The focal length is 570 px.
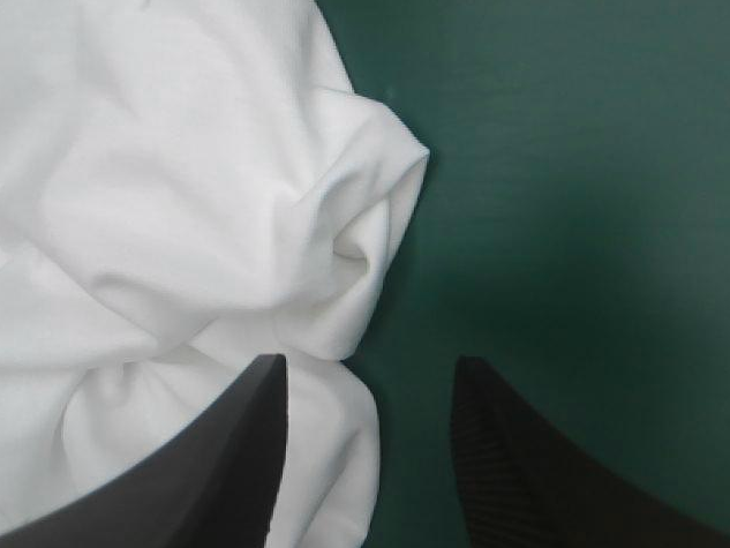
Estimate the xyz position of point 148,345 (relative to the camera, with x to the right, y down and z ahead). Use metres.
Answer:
(-0.073, 0.024, 0.195)

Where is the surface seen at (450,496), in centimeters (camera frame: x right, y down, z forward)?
(2.9, 7.5, 19.7)

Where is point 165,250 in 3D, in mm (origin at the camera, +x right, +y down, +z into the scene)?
(-62, -7, 177)

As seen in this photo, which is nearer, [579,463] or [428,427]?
[579,463]

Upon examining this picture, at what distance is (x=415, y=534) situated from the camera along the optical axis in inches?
8.01

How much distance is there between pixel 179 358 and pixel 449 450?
9.9 cm

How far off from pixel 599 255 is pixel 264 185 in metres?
0.102

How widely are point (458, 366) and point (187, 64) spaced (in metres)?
0.128

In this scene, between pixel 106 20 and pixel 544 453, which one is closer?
pixel 544 453

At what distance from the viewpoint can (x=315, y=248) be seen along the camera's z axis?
0.555ft

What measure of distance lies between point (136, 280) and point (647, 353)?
0.512 ft

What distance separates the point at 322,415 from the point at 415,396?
3.6cm

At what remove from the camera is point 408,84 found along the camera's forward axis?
185 mm

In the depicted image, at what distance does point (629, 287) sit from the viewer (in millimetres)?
169

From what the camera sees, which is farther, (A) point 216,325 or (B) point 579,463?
(A) point 216,325

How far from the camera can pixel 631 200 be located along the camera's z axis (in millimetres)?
166

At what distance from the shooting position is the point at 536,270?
17.8cm

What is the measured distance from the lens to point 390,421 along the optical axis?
20.2 cm

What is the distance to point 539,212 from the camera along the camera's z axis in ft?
0.575

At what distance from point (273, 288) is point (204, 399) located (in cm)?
5.8

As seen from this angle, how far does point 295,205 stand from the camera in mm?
168
